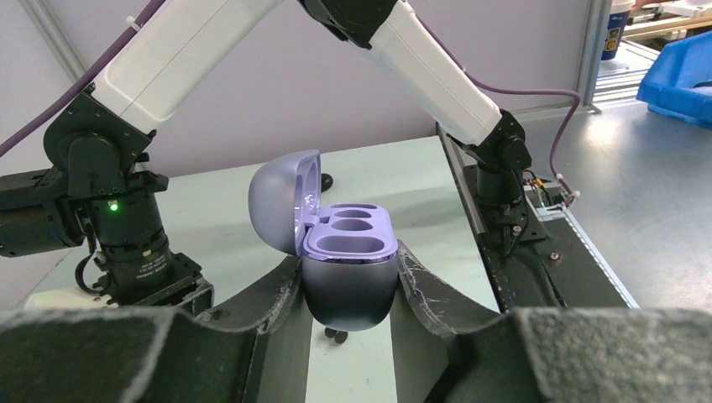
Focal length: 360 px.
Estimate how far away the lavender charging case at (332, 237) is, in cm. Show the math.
Real size ≈ 5.6 cm
Opposite edges: (278, 158), (385, 315)
Size in the image = √((385 - 278)² + (315 - 158)²) = 190 px
Depth = focal length × real size / size in the image = 360 × 5.6 / 190 = 10.6 cm
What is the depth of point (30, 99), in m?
0.65
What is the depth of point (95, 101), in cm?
27.9
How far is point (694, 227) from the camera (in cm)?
43.2
